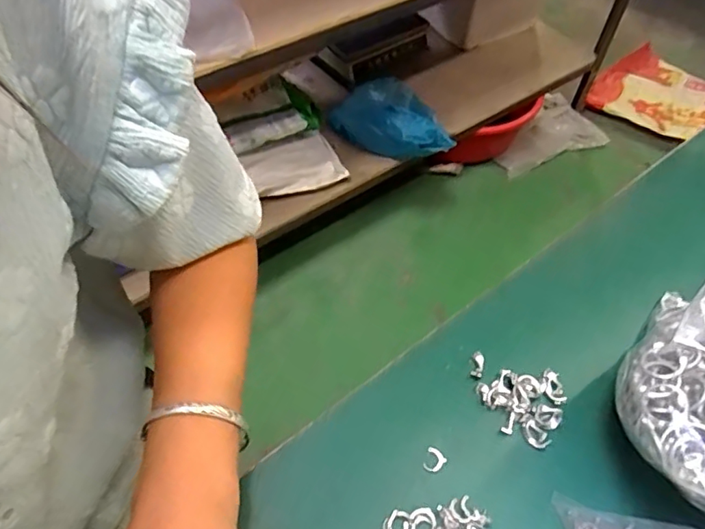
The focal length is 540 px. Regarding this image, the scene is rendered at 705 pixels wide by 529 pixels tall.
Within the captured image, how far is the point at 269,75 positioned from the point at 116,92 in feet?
3.361

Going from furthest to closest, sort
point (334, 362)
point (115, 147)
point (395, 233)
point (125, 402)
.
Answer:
point (395, 233), point (334, 362), point (125, 402), point (115, 147)

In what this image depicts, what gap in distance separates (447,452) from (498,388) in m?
0.056

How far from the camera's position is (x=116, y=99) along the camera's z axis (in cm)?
22.0

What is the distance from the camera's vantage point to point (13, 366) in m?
0.194

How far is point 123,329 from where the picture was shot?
0.381 meters

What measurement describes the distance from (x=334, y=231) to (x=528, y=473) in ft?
3.633

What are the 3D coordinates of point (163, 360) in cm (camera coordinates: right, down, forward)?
(-10.9, 5.5, 30.3)

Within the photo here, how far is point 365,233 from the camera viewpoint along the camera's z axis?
4.472 feet

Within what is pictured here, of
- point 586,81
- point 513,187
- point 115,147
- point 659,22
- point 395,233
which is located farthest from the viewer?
point 659,22

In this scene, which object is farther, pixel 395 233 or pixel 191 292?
pixel 395 233

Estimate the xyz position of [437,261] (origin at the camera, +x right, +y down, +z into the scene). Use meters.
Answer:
(0.200, -0.006, 1.270)

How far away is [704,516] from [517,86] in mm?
1322

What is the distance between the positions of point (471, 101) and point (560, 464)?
124.3 centimetres

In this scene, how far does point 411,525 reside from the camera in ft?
0.987

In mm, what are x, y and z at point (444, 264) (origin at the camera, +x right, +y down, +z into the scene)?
(215, 0, 1259)

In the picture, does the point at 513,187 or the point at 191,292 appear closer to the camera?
the point at 191,292

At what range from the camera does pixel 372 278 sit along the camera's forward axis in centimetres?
123.8

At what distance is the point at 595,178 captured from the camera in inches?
58.37

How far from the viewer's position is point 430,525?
30.1cm

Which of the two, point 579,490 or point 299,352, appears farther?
point 299,352

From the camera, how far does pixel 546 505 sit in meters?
0.314

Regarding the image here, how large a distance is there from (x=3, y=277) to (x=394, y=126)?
42.39 inches
